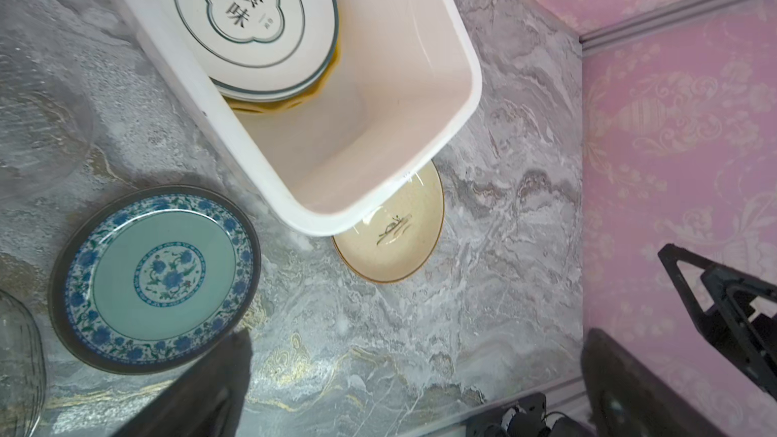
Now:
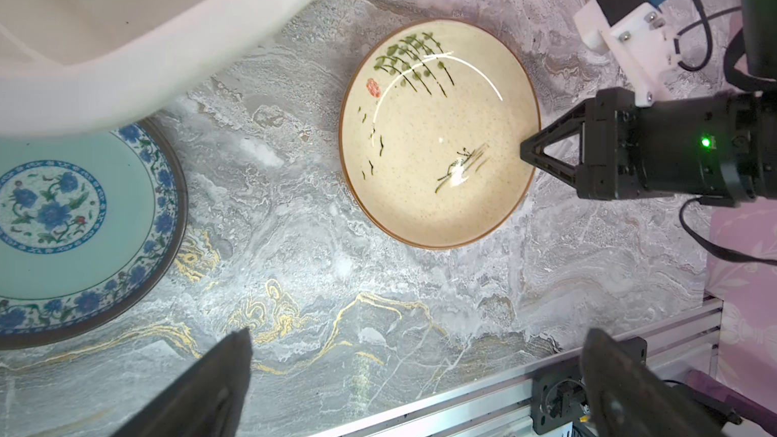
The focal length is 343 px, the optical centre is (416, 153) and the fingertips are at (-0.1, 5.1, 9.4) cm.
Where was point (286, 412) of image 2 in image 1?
out of view
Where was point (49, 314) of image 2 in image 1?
[157, 351]
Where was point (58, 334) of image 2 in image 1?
[163, 366]
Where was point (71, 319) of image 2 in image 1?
[172, 355]
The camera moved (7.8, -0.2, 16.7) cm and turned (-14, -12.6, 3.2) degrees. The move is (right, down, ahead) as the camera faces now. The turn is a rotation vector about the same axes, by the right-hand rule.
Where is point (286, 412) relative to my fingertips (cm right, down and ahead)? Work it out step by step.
Match in image 1: out of view, so can't triangulate
Depth by eye ≈ 28.4 cm
Right of the camera ≈ -10.7 cm
Down from the camera ≈ 20.2 cm
From the fingertips = (right, down, depth) - fingertips = (-10.7, 20.2, 28.4) - (-0.1, 5.1, 9.4) = (-10.6, 15.1, 19.0) cm
Would closing now pinch that exact spot? no
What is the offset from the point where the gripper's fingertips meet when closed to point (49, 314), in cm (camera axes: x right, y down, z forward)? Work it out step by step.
Match in image 1: (157, 351)
Lens distortion: small
Without the rotation = (157, 351) rotated by (14, 12.6, -3.2) degrees = (284, 245)
Disparity in x = 284 - 49 = 235 px
Pixels from centre = 284 - 416 = -132 px
Depth = (focal length · move right - pixels from centre · move ahead) / disparity = (343 · 7.8 - (-132) · 16.7) / 235 = (2675.4 - (-2204.4)) / 235 = 4879.8 / 235 = 20.8 cm
Right of the camera ≈ -22.3 cm
Down from the camera ≈ 9.2 cm
From the fingertips = (right, down, depth) - fingertips = (-22.3, 9.2, 20.8) - (-0.1, 5.1, 9.4) = (-22.2, 4.1, 11.4) cm
Would closing now pinch that exact spot? no
